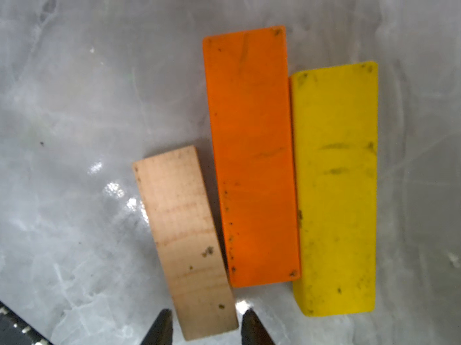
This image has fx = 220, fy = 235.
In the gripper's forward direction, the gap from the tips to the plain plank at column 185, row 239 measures 1 cm.
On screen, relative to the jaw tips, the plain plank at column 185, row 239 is higher.
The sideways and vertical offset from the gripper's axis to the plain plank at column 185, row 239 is 1 cm left and 3 cm up.
